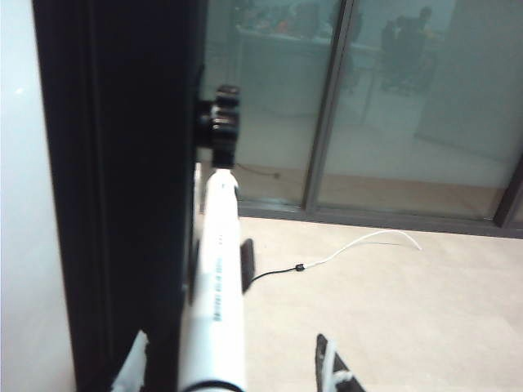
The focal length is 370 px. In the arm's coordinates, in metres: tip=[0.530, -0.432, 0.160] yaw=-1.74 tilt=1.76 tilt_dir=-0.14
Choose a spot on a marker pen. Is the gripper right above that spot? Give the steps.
Marker pen: at (216, 278)
Where the gripper would land: (231, 339)
Error right in the image ~ -0.007 m
Error up in the image ~ 0.015 m
Image right, in the arm's axes = (cos(yaw), sin(yaw)) = (cos(-1.74), sin(-1.74)) = (-0.168, -0.986)
Image up, in the arm's axes = (-sin(yaw), cos(yaw)) = (0.986, -0.168)
Move = error right * image right + error up * image up = -0.007 * (-0.168, -0.986) + 0.015 * (0.986, -0.168) = (0.016, 0.004) m
New position = tip + move = (0.530, -0.432) + (0.016, 0.004) = (0.546, -0.428) m
Length of the move = sqrt(0.016**2 + 0.004**2) = 0.016 m
Lined up (within 0.02 m)? 0.016 < 0.02, so yes
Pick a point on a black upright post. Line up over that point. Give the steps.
Black upright post: at (123, 163)
Where the gripper would land: (231, 339)
Error right in the image ~ -0.031 m
Error up in the image ~ 0.008 m
Image right, in the arm's axes = (cos(yaw), sin(yaw)) = (cos(-1.74), sin(-1.74)) = (-0.168, -0.986)
Image up, in the arm's axes = (-sin(yaw), cos(yaw)) = (0.986, -0.168)
Move = error right * image right + error up * image up = -0.031 * (-0.168, -0.986) + 0.008 * (0.986, -0.168) = (0.013, 0.029) m
New position = tip + move = (0.530, -0.432) + (0.013, 0.029) = (0.543, -0.403) m
Length of the move = sqrt(0.013**2 + 0.029**2) = 0.032 m
Lined up to begin with (within 0.02 m)? 0.032 >= 0.02, so no
